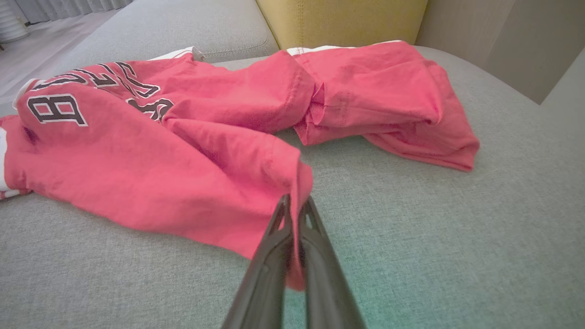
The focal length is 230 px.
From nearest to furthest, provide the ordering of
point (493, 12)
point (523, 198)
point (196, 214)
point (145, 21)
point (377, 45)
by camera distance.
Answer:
point (196, 214) → point (523, 198) → point (377, 45) → point (493, 12) → point (145, 21)

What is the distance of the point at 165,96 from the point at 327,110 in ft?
0.614

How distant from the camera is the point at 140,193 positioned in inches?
6.10

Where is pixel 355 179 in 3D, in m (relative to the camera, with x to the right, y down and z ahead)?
(0.050, -0.002, 0.180)

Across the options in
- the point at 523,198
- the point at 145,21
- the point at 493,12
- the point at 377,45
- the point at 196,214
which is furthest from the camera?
the point at 145,21

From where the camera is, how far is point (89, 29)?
204.9 centimetres

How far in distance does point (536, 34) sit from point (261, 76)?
0.514 m

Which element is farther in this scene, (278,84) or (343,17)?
(343,17)

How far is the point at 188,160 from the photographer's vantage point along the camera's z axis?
152 mm

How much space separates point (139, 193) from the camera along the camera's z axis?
0.511 feet

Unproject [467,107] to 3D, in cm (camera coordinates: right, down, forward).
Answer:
(19.7, -8.5, 24.8)

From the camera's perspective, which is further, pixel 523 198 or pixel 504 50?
pixel 504 50

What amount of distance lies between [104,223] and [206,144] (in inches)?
3.78

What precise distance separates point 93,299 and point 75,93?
0.161 metres

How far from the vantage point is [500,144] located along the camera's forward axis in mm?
208

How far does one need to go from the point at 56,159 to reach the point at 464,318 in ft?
1.046

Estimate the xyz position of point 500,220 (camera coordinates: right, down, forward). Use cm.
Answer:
(14.9, 2.7, 15.7)

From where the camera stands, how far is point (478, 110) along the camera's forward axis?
0.245 meters

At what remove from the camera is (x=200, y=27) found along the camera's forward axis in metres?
0.547

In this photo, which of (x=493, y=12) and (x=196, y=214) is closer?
(x=196, y=214)

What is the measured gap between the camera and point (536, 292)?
12.8cm

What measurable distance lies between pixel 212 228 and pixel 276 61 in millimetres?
142

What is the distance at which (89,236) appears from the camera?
0.506 ft
